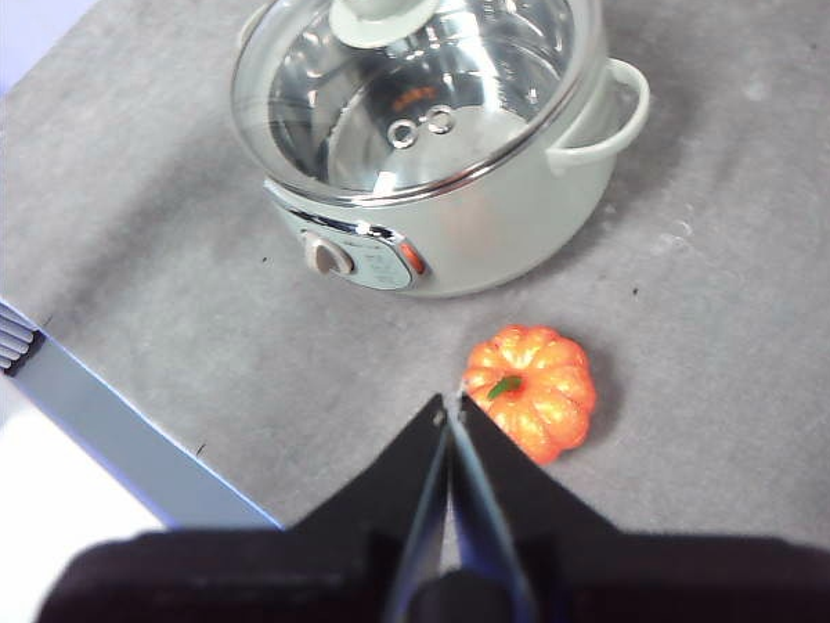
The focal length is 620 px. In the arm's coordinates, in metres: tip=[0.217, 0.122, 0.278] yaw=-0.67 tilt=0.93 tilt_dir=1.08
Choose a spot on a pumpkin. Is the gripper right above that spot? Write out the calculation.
Pumpkin: at (531, 389)
Where the gripper would land: (554, 571)
Error right in the image ≈ -0.001 m
Error up in the image ≈ 0.088 m
Image right, in the arm's axes = (cos(yaw), sin(yaw)) = (cos(-0.67), sin(-0.67)) = (0.784, -0.621)
Image up, in the arm's axes = (-sin(yaw), cos(yaw)) = (0.621, 0.784)
Move = error right × image right + error up × image up = -0.001 × (0.784, -0.621) + 0.088 × (0.621, 0.784) = (0.054, 0.070) m
New position = tip + move = (0.217, 0.122) + (0.054, 0.070) = (0.271, 0.192) m
Distance to move = √(0.054² + 0.070²) = 0.088 m
Lined up (within 0.02 m)? 0.088 ≥ 0.02, so no
